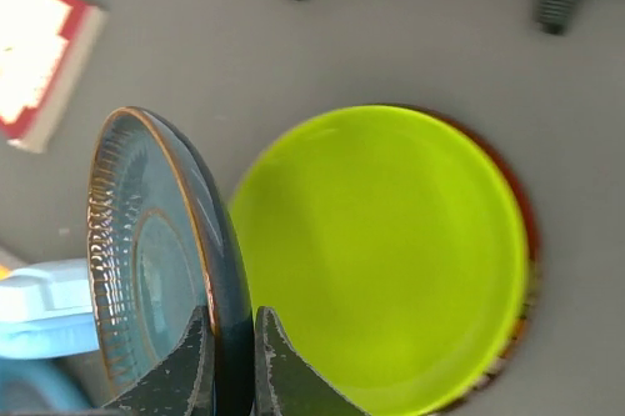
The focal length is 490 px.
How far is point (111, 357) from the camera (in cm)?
23.1
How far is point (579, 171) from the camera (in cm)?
21.4
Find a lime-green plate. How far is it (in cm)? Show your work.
Position in the image: (379, 224)
Opposite edges: (279, 139), (498, 358)
Apparent size = sqrt((498 - 279)^2 + (358 - 139)^2) = 310 px
Real size ≈ 15.1 cm
Depth = focal length * real size / apparent size = 490 * 15.1 / 310 = 23.9 cm
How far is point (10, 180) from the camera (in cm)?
44.3
